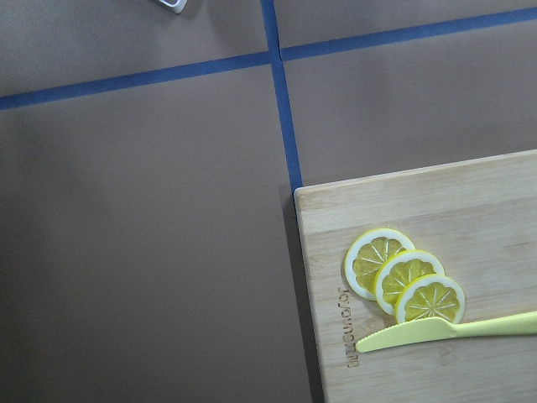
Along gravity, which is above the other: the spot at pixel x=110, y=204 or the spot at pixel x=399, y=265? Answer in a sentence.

The spot at pixel x=399, y=265 is higher.

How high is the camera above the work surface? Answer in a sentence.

The camera is at 31.7 cm.

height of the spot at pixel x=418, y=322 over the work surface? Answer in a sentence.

It's 2.2 cm up.

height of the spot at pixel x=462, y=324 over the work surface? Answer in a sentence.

Its height is 1.7 cm.

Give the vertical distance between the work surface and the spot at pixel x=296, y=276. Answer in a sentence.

It's 0.0 cm up.

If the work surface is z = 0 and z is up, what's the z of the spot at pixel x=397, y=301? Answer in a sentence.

Its height is 2.3 cm.

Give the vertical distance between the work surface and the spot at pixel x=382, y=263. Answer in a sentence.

It's 1.9 cm up.

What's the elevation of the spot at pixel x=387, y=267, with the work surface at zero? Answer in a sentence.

It's 2.4 cm up.

